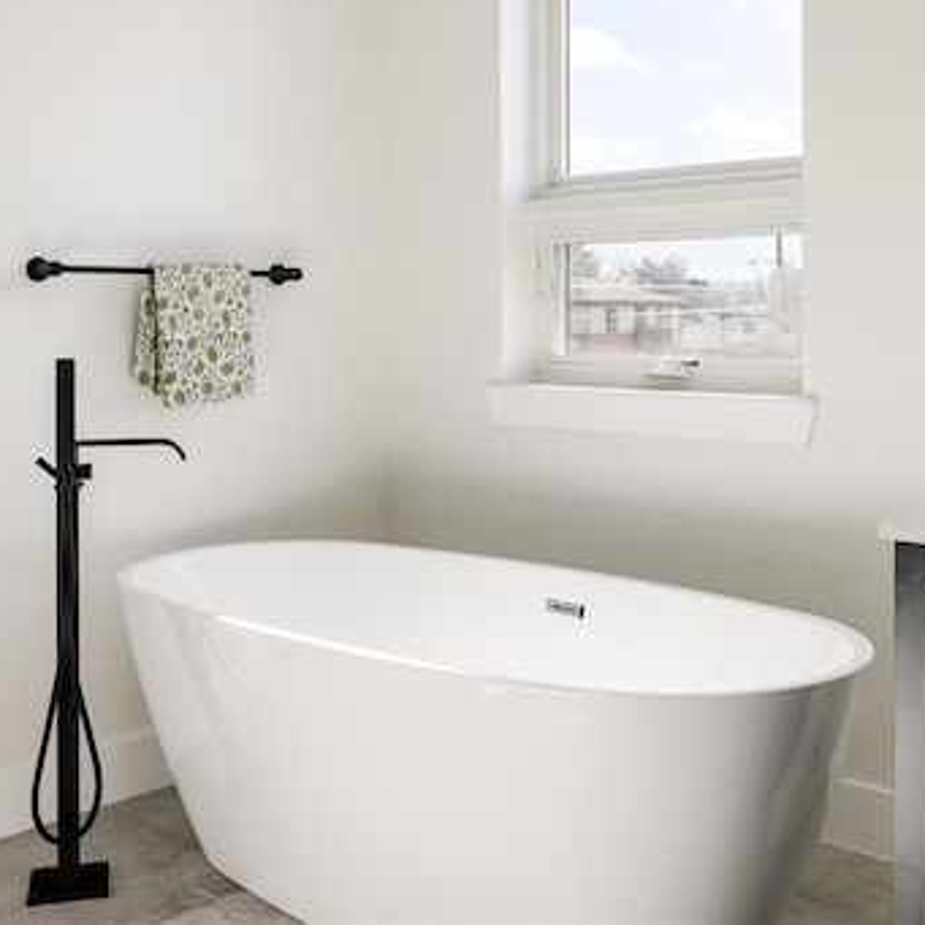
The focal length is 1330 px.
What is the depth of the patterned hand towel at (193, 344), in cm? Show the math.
Endpoints: (193, 262), (193, 406)
True size ≈ 33.9 cm
Size in the image = 406 - 262 = 144 px
Distance from the camera = focal length * true size / size in the image = 1330 * 33.9 / 144 = 313.1 cm
